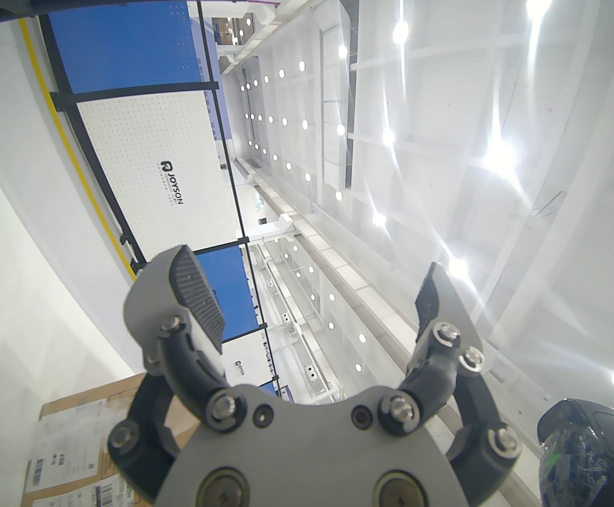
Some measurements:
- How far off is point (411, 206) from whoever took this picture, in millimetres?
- ~4628 mm.
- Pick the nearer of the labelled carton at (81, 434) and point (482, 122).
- The labelled carton at (81, 434).
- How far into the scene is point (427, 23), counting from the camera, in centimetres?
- ~312.3 cm.
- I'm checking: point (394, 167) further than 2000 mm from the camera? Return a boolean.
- True
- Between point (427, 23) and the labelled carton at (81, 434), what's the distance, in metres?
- ~5.033 m.
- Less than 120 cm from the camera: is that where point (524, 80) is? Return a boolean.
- False
